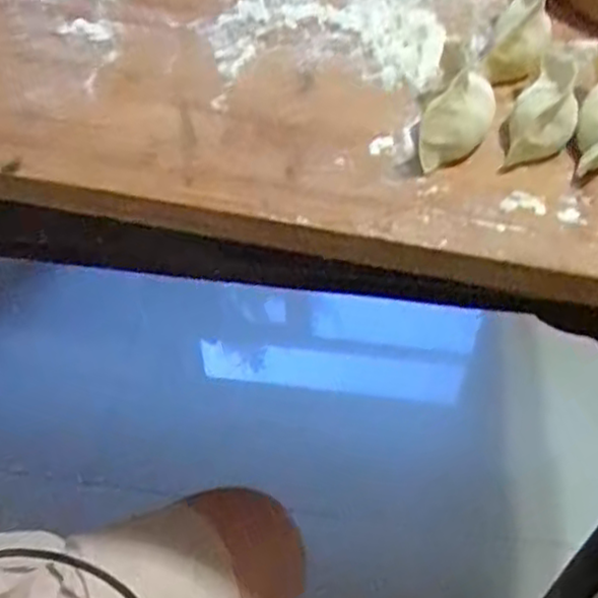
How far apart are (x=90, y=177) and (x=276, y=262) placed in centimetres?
13.9

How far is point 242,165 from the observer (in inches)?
12.95

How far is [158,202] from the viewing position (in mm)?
315

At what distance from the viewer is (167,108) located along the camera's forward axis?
358mm

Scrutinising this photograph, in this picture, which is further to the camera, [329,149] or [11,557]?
[11,557]

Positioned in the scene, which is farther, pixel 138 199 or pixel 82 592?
pixel 82 592

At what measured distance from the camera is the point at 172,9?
415 millimetres

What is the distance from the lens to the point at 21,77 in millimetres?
372

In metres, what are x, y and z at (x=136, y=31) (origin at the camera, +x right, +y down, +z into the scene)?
(-0.085, -0.140, 0.400)

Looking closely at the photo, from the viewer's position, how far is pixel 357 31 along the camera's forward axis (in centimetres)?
40.2

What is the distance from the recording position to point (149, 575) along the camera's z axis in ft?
1.54

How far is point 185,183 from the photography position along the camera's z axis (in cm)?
31.8

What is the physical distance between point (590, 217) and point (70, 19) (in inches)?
11.21

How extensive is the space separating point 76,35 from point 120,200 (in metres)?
0.13

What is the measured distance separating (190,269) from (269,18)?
0.474ft

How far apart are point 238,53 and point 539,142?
0.16 metres

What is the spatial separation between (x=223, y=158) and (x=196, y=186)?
23mm

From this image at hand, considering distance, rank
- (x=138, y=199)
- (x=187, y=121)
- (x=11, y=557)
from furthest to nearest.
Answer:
(x=11, y=557), (x=187, y=121), (x=138, y=199)

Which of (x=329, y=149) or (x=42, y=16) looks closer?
(x=329, y=149)

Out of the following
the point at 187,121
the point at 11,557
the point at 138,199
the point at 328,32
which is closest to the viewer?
the point at 138,199

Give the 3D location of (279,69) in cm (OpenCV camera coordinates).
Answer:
(-1.0, -11.4, 37.9)

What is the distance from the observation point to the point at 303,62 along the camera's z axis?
15.15 inches

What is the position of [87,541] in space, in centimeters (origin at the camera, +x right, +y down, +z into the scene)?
(-14.2, 16.3, 49.2)
